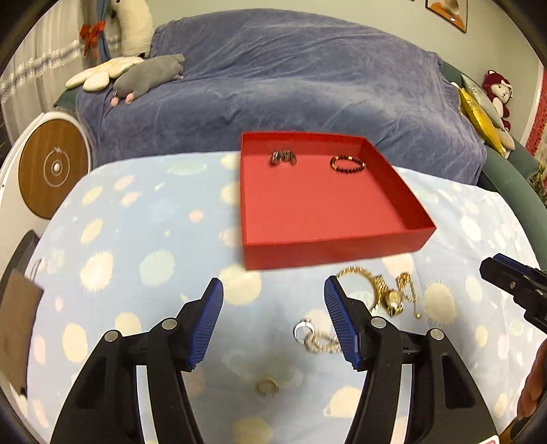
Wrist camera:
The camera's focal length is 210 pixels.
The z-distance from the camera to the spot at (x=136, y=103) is 68.3 centimetres.
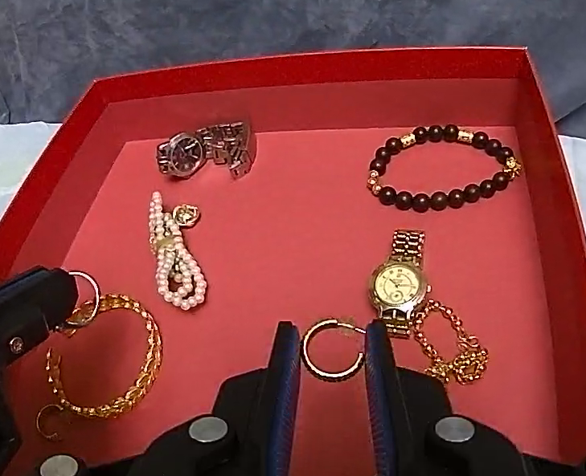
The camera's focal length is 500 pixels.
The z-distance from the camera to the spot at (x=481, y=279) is 19.2 centimetres.
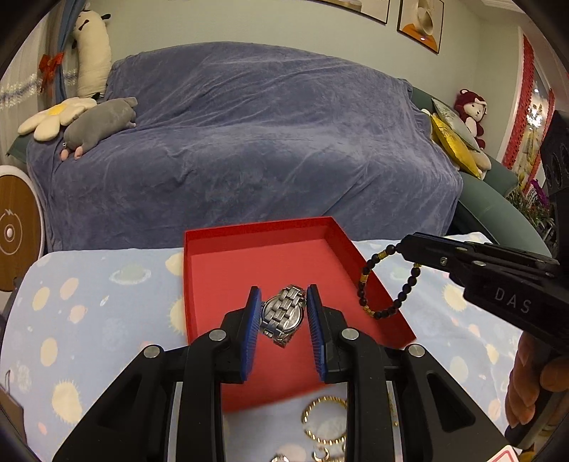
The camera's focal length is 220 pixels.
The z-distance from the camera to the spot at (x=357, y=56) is 107.7 centimetres.
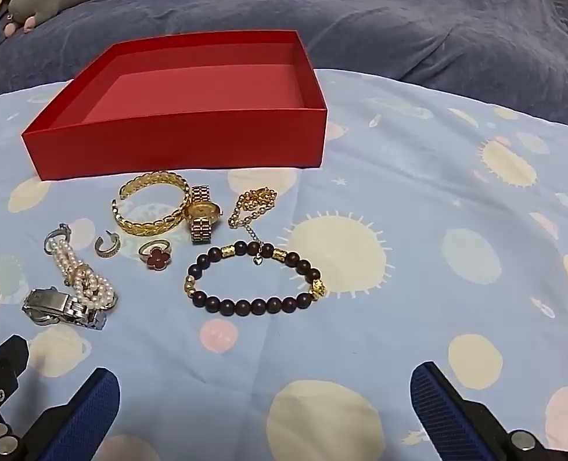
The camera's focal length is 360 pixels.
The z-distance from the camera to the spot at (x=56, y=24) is 80.2 centimetres.
